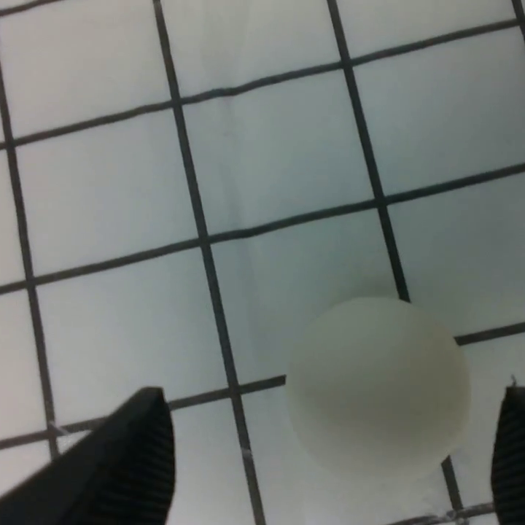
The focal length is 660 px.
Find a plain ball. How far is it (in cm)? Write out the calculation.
Position in the image: (379, 391)
Opposite edges: (286, 387), (469, 387)
Apparent size = 469 − 286 = 183 px
Real size ≈ 4.2 cm
Distance = focal length × real size ÷ apparent size = 660 × 4.2 ÷ 183 = 15.1 cm
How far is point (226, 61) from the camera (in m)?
0.181
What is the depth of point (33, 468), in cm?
16.6
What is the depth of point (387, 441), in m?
0.147
